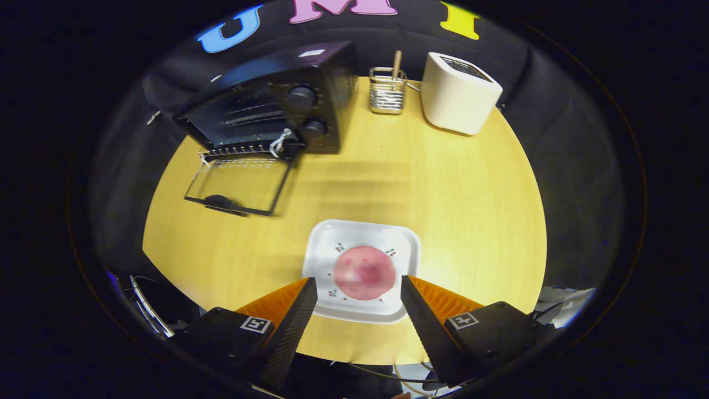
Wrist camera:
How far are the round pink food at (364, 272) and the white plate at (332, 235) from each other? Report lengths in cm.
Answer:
7.6
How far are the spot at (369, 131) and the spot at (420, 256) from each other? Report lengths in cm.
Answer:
27.4
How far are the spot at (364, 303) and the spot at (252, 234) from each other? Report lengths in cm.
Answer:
22.5
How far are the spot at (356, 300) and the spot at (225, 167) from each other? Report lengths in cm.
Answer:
41.7
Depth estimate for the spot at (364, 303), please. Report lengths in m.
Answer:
0.218
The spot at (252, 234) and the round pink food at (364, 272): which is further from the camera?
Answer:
spot at (252, 234)
